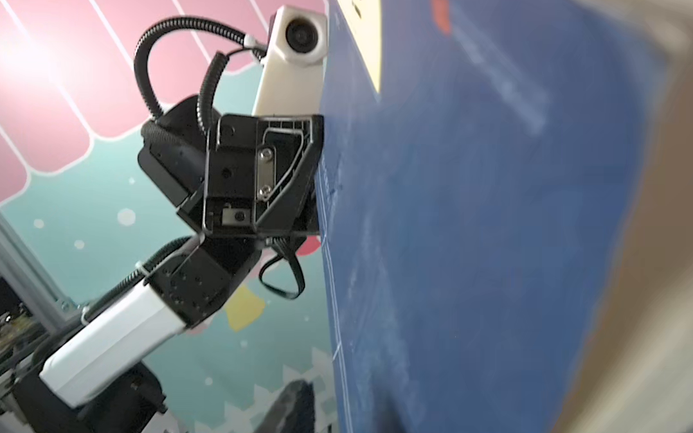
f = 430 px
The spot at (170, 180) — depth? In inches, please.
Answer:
14.4 inches
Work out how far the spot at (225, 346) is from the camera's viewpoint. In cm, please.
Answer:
84.0 centimetres
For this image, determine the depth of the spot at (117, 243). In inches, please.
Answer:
30.7 inches
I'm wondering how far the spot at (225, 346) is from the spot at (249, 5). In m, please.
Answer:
0.555 metres
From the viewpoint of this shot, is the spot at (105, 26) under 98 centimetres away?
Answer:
yes
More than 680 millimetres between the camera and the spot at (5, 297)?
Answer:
yes
